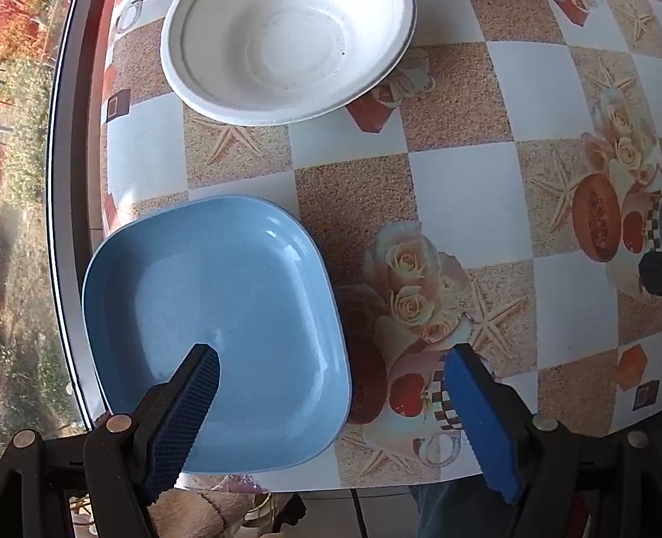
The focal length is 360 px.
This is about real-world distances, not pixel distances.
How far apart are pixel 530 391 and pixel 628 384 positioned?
0.263 ft

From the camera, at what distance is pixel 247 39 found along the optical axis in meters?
0.173

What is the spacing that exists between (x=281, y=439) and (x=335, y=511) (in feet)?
2.486

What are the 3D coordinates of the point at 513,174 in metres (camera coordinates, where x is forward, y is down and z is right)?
(0.171, -0.049, 0.096)

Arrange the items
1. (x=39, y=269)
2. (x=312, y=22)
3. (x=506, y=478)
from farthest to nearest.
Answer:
(x=39, y=269) → (x=312, y=22) → (x=506, y=478)

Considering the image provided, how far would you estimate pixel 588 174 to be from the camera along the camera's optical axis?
0.166 meters

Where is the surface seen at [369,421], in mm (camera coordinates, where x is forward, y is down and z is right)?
(186, 83, 21)

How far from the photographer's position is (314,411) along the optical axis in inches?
6.84

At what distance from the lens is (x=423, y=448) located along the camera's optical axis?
184mm

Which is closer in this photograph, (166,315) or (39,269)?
(166,315)

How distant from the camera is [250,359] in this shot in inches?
7.13

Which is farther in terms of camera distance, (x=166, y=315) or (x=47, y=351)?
(x=47, y=351)

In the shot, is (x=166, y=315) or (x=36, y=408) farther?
(x=36, y=408)

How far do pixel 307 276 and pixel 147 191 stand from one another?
108mm

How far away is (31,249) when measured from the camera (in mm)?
627

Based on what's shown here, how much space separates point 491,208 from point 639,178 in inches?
4.49

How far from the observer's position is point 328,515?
29.38 inches

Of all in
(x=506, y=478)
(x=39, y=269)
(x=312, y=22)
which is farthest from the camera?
(x=39, y=269)

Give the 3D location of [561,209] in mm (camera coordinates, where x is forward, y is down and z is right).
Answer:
(169, -31, 127)

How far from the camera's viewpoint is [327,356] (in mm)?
171

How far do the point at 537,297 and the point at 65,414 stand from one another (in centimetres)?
92.9

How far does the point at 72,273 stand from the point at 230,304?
64.7 cm

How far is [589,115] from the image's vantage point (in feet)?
0.535
